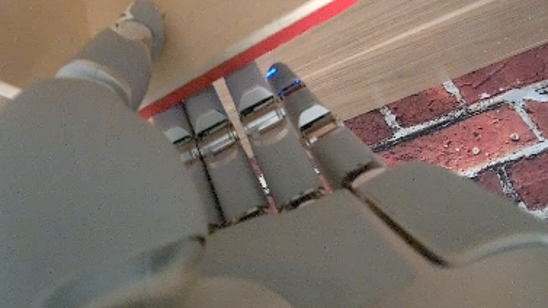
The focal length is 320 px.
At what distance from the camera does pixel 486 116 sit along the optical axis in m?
0.489

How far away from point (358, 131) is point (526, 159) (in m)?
0.194

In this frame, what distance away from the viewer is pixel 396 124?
1.629ft

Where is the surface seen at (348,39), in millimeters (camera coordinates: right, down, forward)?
(65, -98, 315)

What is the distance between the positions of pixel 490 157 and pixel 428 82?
0.376ft

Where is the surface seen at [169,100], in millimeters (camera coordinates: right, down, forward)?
(-43, -20, 126)

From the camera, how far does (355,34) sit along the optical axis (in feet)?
1.018

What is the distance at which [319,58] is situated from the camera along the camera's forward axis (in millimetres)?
325

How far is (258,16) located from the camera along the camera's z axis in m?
0.116

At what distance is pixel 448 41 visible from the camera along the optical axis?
1.288 feet

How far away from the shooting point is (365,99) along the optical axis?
45.8 centimetres

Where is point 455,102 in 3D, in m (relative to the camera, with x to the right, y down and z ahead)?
(0.240, -0.067, 0.498)

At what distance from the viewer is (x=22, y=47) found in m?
0.115

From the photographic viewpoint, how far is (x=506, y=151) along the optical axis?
0.476 metres

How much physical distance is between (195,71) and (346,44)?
23.1 cm

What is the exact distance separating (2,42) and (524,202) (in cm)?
54.0

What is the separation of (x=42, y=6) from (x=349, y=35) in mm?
251
